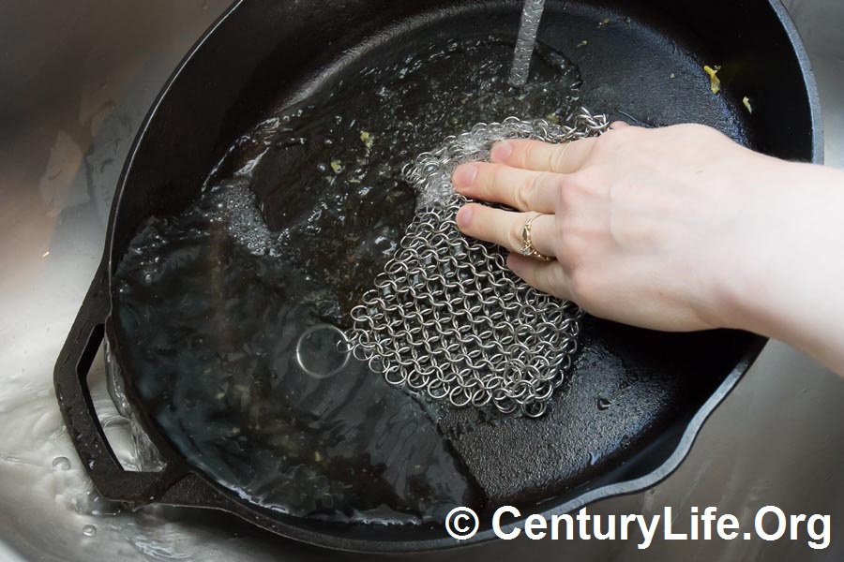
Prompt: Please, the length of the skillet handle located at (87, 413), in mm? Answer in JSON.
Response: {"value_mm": 130}

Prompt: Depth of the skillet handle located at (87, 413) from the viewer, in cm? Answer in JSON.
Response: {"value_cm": 55.9}

